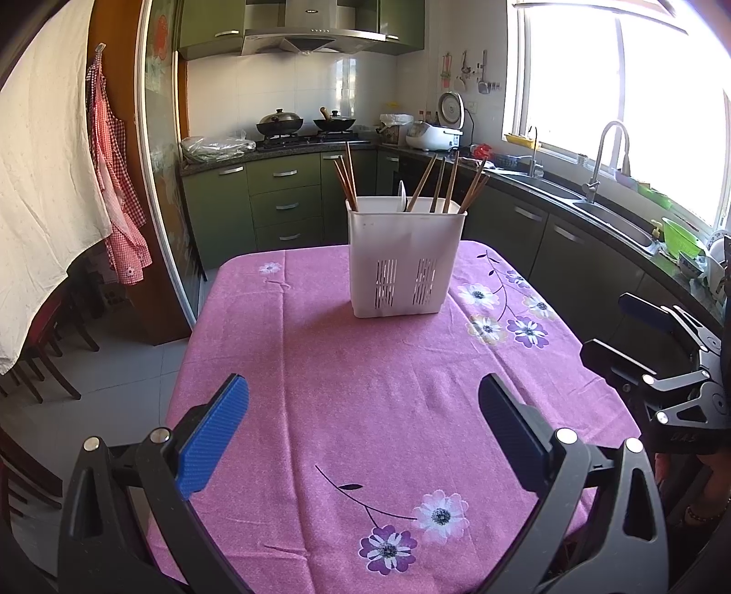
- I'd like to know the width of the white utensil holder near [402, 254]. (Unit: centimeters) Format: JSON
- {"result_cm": 13.6}
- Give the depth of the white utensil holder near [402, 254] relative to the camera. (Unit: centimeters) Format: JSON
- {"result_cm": 33.8}
